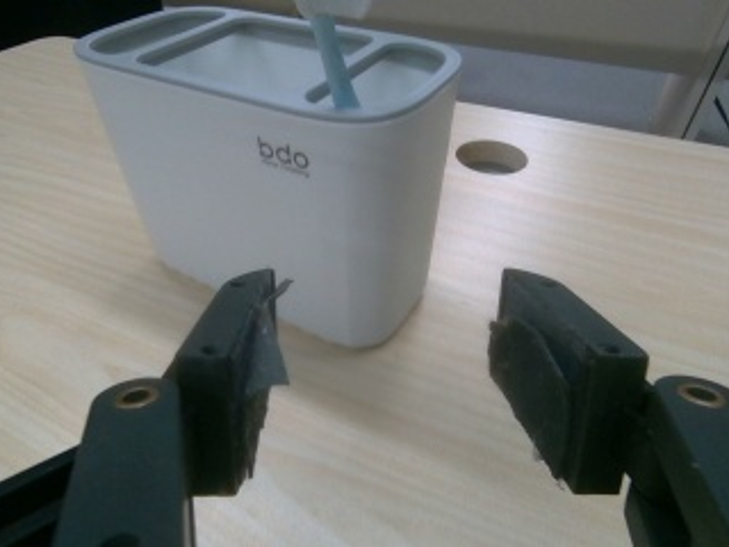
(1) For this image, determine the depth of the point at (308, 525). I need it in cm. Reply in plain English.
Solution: The depth is 17.1 cm.
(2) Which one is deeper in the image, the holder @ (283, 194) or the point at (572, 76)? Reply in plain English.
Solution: The point at (572, 76), by depth.
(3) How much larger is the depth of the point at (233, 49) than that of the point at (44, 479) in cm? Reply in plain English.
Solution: Roughly 16.0 cm.
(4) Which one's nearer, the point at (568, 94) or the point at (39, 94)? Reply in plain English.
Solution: The point at (39, 94) sits closer.
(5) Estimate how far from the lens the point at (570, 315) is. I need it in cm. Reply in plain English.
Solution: Looks like 8.2 cm.
